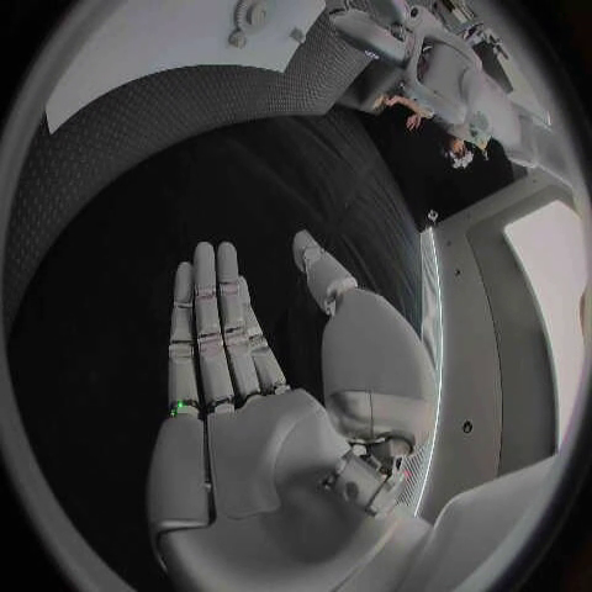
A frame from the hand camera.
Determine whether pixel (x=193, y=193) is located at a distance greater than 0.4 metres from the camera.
No
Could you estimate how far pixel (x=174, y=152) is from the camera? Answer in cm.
It's about 20.0 centimetres away.
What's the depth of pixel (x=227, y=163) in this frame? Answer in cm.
27.8 centimetres, roughly.
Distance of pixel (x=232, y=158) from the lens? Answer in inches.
It's 11.3 inches away.
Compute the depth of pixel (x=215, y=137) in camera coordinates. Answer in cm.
It's about 25.6 centimetres away.
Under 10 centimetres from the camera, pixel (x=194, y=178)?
No
